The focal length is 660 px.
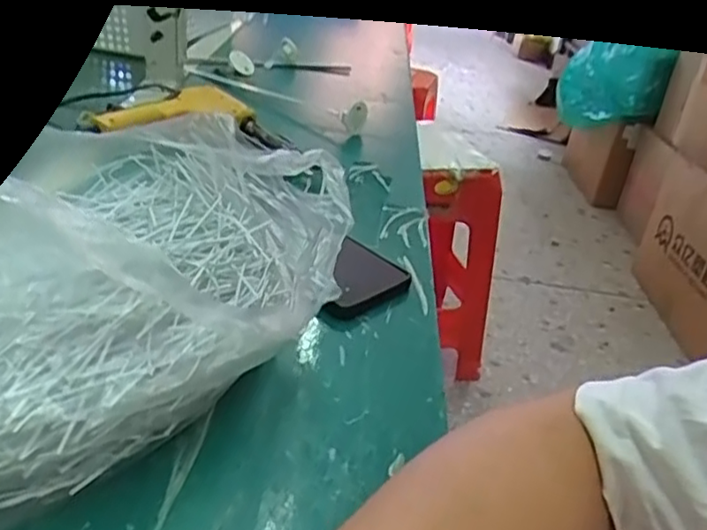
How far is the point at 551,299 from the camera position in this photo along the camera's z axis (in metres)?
2.026

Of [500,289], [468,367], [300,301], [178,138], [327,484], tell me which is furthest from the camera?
[500,289]

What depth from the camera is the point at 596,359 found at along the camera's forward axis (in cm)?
180.4

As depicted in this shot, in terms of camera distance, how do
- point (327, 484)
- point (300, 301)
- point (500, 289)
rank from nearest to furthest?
point (327, 484) → point (300, 301) → point (500, 289)

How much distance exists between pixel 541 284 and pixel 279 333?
1.907 metres

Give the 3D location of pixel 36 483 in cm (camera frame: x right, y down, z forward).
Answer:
(-14.2, 9.8, 29.8)

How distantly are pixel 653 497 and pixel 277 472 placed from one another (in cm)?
16.9

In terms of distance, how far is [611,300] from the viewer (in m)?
2.100

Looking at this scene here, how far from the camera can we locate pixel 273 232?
420 millimetres

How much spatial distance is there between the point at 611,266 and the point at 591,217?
36.1cm

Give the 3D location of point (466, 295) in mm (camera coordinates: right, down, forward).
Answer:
(300, 81, 1772)

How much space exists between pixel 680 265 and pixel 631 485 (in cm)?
192.6

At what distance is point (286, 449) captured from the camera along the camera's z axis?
0.340 m

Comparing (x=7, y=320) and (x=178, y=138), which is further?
(x=178, y=138)

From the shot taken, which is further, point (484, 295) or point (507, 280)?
point (507, 280)

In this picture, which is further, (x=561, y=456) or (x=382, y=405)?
(x=382, y=405)

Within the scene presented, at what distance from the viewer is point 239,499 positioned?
1.018 feet

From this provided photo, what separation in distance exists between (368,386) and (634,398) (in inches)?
6.08

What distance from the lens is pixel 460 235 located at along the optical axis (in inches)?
62.81

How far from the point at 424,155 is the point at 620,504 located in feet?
4.238

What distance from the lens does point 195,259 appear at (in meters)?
0.356

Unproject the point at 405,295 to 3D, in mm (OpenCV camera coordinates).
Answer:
(39, 23, 495)

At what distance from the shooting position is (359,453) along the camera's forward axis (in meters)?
0.347
